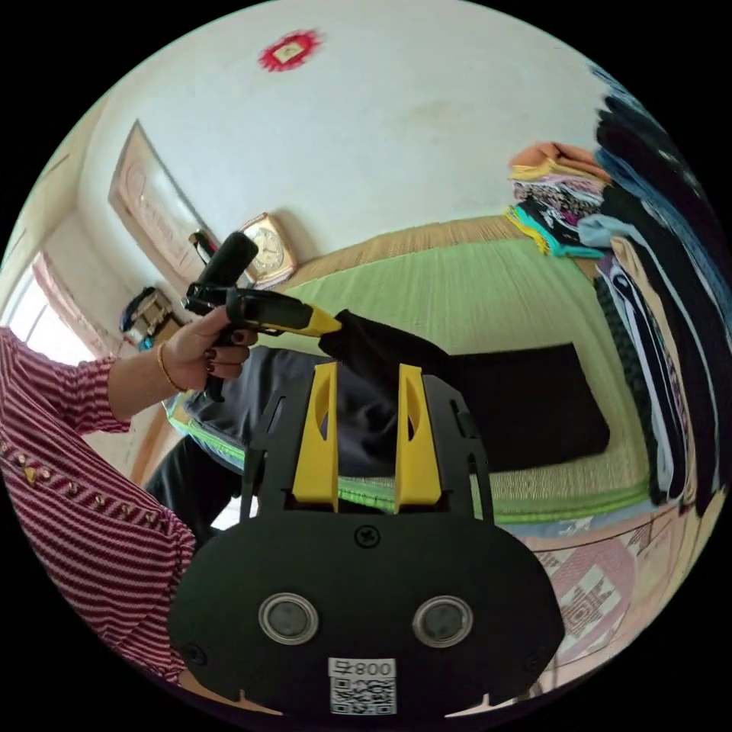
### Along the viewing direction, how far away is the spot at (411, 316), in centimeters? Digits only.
50.3

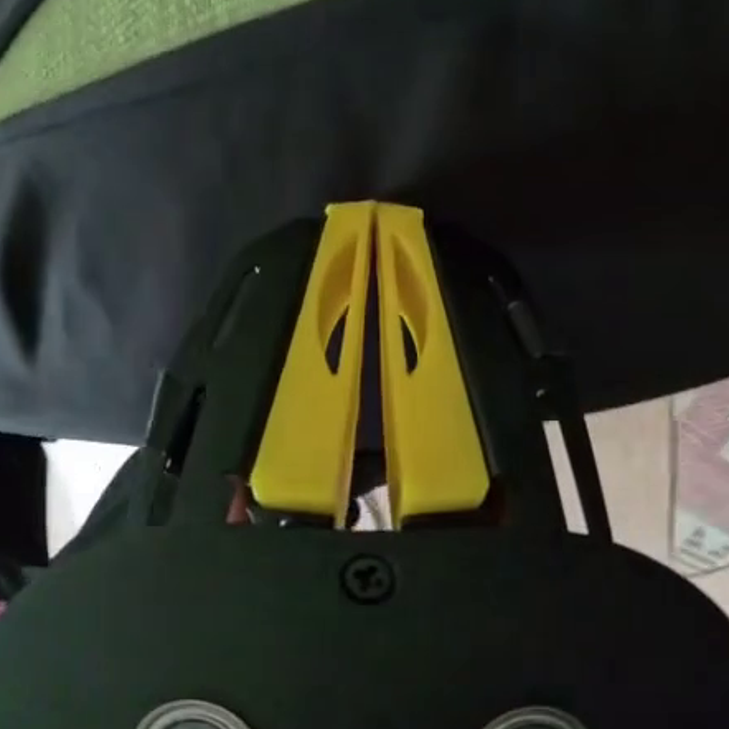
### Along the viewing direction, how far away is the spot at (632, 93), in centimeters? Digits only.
14.7

